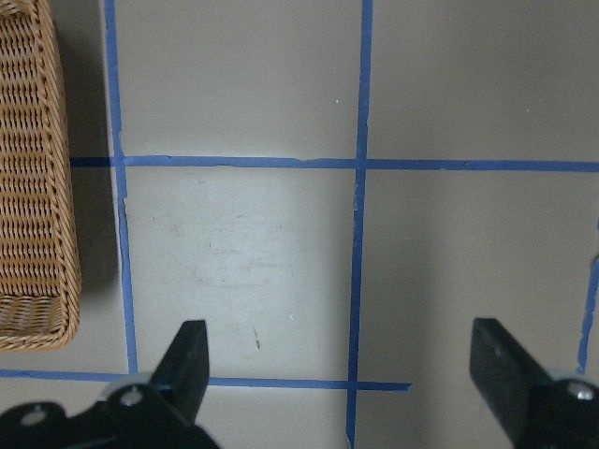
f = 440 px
(1) distance camera the spot at (519, 318)
A rough figure will do.
Solution: roughly 451 millimetres
(2) I'd like to know the distance between the spot at (229, 77) and the spot at (103, 316). A rough figure will do.
Solution: roughly 284 millimetres
(3) Estimate the distance between the camera and the spot at (309, 26). A rough figure will do.
Solution: roughly 403 millimetres
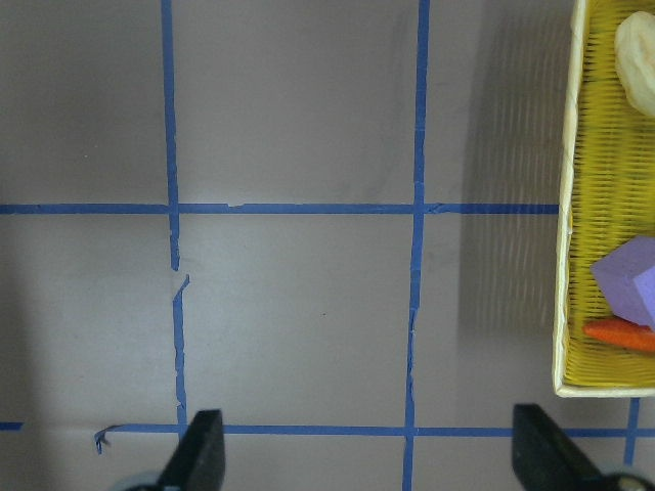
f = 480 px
(4) distance camera the spot at (256, 316)
A rough figure will do.
Solution: roughly 489 millimetres
(5) I'd like to know the distance between the spot at (256, 316) and the spot at (383, 136). A rough figure will do.
Solution: roughly 221 millimetres
(6) Estimate the distance between the camera and the spot at (512, 97). A rough figure will do.
Solution: roughly 451 millimetres
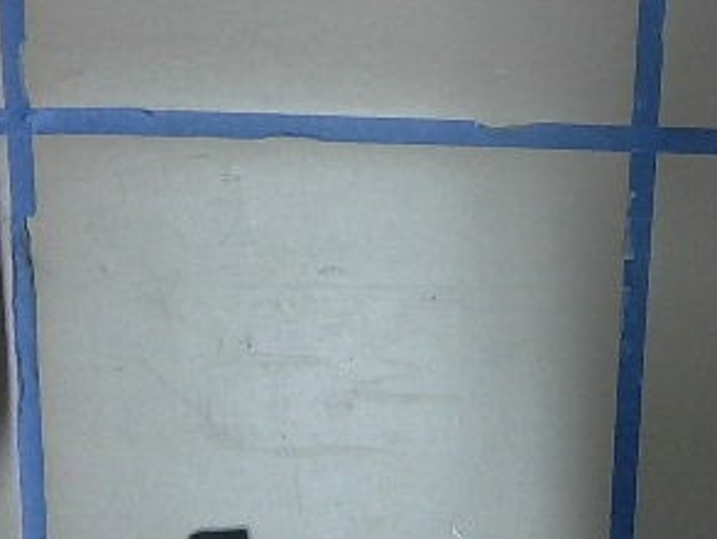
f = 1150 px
(7) distance camera the spot at (123, 216)
A rough figure will do.
Solution: roughly 459 millimetres
(8) I'd like to know the distance between the spot at (123, 216) and the spot at (554, 525). A rough figure will do.
Solution: roughly 208 millimetres
(9) Estimate the distance between the camera and the spot at (133, 187). A rough figure will do.
Solution: roughly 457 millimetres
